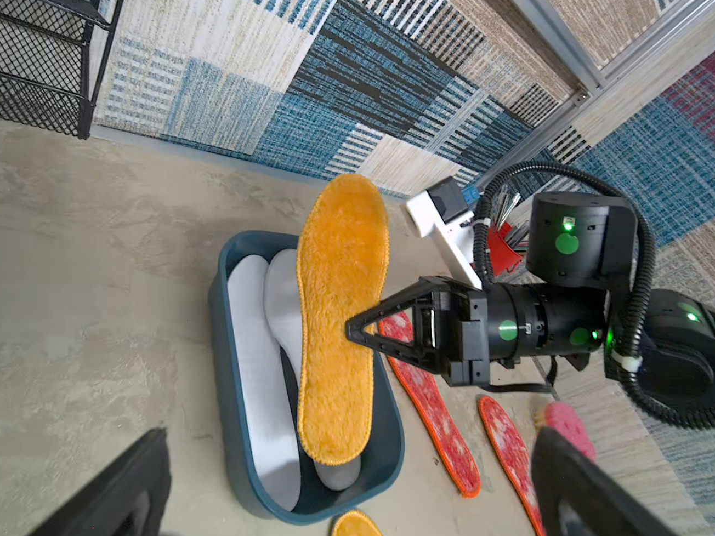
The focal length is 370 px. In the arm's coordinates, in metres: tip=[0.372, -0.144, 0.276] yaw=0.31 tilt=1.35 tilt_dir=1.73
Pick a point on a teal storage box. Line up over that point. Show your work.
Teal storage box: at (262, 506)
Where the gripper would land: below the image
Offset right in the image ≈ 0.063 m
Offset up in the image ≈ 0.034 m
Image right, in the arm's axes = (cos(yaw), sin(yaw)) = (cos(0.31), sin(0.31)) = (0.952, 0.305)
Image up, in the arm's axes = (-sin(yaw), cos(yaw)) = (-0.305, 0.952)
Move = offset right * image right + offset up * image up = 0.063 * (0.952, 0.305) + 0.034 * (-0.305, 0.952) = (0.050, 0.052) m
New position = tip + move = (0.372, -0.144) + (0.050, 0.052) = (0.422, -0.092) m
Length of the move = sqrt(0.050^2 + 0.052^2) = 0.072 m
Lined up to begin with (within 0.02 m)? 0.072 >= 0.02, so no
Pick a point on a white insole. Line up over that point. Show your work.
White insole: at (270, 423)
Where the gripper would land: below the image
Offset right in the image ≈ 0.075 m
Offset up in the image ≈ 0.103 m
Image right, in the arm's axes = (cos(yaw), sin(yaw)) = (cos(0.31), sin(0.31)) = (0.952, 0.305)
Image up, in the arm's axes = (-sin(yaw), cos(yaw)) = (-0.305, 0.952)
Move = offset right * image right + offset up * image up = 0.075 * (0.952, 0.305) + 0.103 * (-0.305, 0.952) = (0.040, 0.121) m
New position = tip + move = (0.372, -0.144) + (0.040, 0.121) = (0.412, -0.023) m
Length of the move = sqrt(0.040^2 + 0.121^2) = 0.127 m
Lined up to begin with (within 0.02 m)? 0.127 >= 0.02, so no
